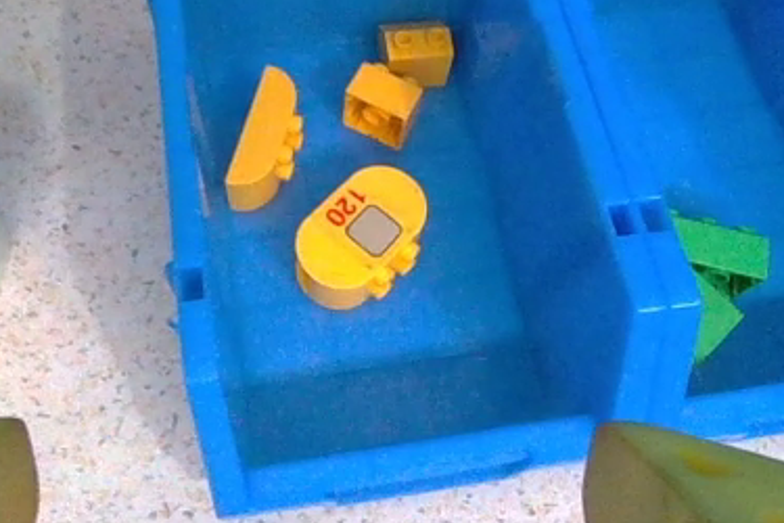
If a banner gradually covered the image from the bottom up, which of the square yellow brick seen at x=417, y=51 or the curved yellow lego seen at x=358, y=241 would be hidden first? the curved yellow lego
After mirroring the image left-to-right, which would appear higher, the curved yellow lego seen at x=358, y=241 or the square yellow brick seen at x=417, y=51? the square yellow brick
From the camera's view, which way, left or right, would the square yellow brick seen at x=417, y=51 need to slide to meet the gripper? left
